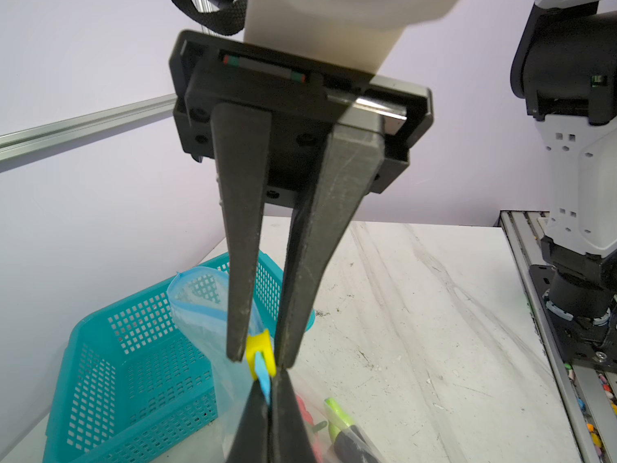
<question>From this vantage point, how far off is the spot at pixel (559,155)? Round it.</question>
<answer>About 34 cm.</answer>
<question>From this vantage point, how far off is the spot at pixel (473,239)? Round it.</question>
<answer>About 68 cm.</answer>
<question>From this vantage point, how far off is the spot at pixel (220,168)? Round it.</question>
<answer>About 9 cm.</answer>
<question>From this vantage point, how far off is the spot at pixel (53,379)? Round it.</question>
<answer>About 44 cm.</answer>
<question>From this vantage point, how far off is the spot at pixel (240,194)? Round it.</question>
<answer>About 9 cm.</answer>
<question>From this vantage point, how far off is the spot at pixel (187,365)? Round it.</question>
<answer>About 46 cm.</answer>
